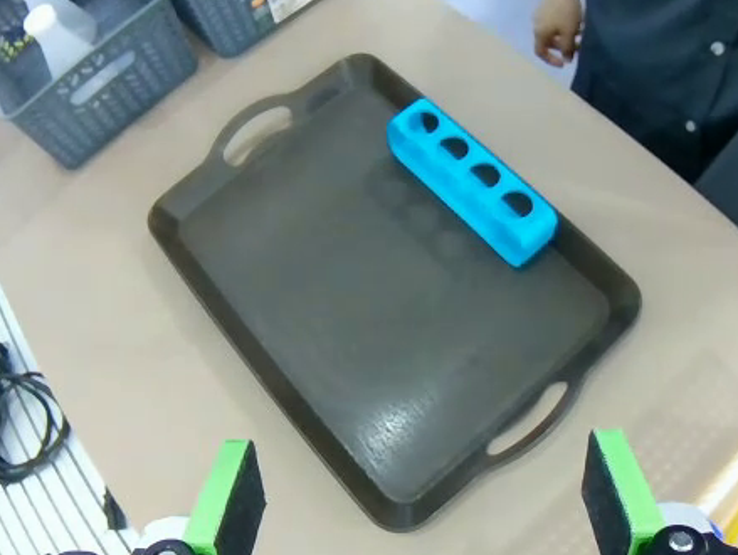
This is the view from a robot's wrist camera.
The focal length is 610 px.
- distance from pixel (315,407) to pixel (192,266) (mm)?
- Around 181 mm, point to point.
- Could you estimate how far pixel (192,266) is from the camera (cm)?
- Depth: 56.5 cm.
